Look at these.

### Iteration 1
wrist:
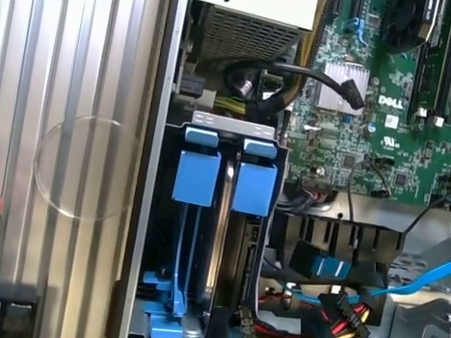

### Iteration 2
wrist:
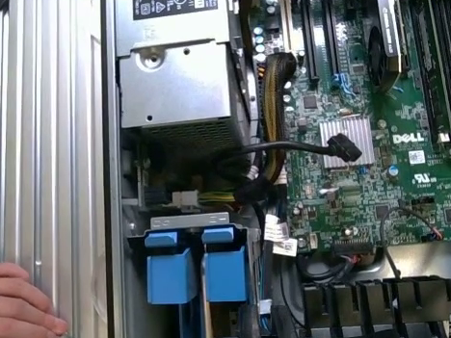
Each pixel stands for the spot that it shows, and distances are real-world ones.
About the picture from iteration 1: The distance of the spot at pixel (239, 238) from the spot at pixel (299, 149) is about 164 mm.
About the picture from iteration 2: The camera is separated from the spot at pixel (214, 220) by 212 mm.
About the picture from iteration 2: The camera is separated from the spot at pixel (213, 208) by 284 mm.
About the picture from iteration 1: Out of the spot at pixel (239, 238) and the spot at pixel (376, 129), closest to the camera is the spot at pixel (239, 238).
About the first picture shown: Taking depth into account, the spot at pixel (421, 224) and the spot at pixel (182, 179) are 310 mm apart.
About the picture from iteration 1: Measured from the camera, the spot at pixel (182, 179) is 197 mm away.
